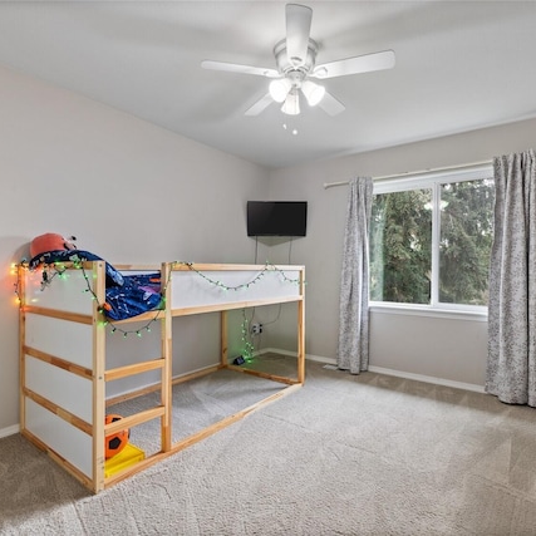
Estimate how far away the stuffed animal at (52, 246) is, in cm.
214.5
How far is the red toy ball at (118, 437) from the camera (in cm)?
184.8
